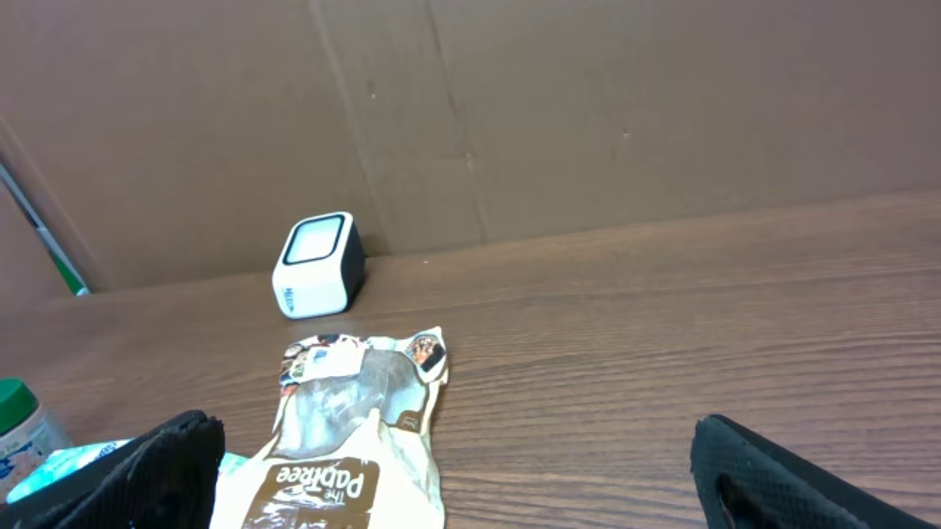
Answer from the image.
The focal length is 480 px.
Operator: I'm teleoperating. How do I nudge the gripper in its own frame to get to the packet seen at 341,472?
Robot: 7.6cm left, then 16.4cm down, then 13.7cm forward
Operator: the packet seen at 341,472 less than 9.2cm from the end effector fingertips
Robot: No
